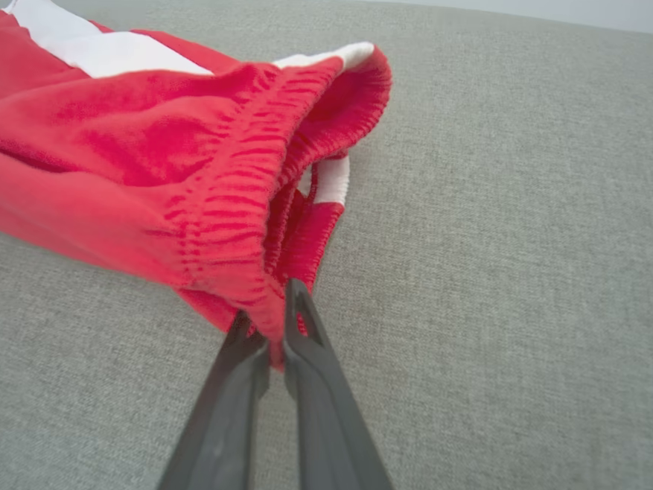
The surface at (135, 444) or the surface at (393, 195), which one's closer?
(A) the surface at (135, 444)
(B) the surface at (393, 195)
A

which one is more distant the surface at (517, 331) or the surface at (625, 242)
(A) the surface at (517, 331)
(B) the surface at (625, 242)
B

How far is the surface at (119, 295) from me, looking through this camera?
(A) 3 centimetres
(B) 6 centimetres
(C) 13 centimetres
C

